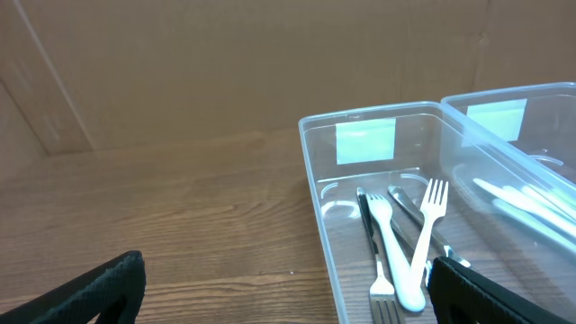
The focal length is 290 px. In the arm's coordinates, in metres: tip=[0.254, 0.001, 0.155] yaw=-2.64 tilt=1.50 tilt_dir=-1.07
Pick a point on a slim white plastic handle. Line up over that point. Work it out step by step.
Slim white plastic handle: at (409, 292)
Spot straight below the gripper: below the picture
Gap right in the picture ≈ 0.091 m
Gap up in the picture ≈ 0.099 m
Picture right, in the arm's axes = (cos(yaw), sin(yaw)) = (cos(-2.64), sin(-2.64)) = (-0.877, -0.481)
Picture up, in the arm's axes = (-sin(yaw), cos(yaw)) = (0.481, -0.877)
Move = gap right × picture right + gap up × picture up = 0.091 × (-0.877, -0.481) + 0.099 × (0.481, -0.877) = (-0.032, -0.131) m
Target = tip + move = (0.254, 0.001) + (-0.032, -0.131) = (0.222, -0.130) m
Distance to move = √((-0.032)² + (-0.131)²) = 0.135 m
Lined up to begin with (within 0.02 m)? 0.135 ≥ 0.02, so no
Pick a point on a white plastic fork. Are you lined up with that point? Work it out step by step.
White plastic fork: at (435, 202)
Spot straight below the gripper: below the picture
Gap right in the picture ≈ 0.163 m
Gap up in the picture ≈ 0.218 m
Picture right, in the arm's axes = (cos(yaw), sin(yaw)) = (cos(-2.64), sin(-2.64)) = (-0.877, -0.481)
Picture up, in the arm's axes = (-sin(yaw), cos(yaw)) = (0.481, -0.877)
Move = gap right × picture right + gap up × picture up = 0.163 × (-0.877, -0.481) + 0.218 × (0.481, -0.877) = (-0.038, -0.270) m
Target = tip + move = (0.254, 0.001) + (-0.038, -0.270) = (0.216, -0.269) m
Distance to move = √((-0.038)² + (-0.270)²) = 0.273 m
Lined up (within 0.02 m)? 0.273 ≥ 0.02, so no
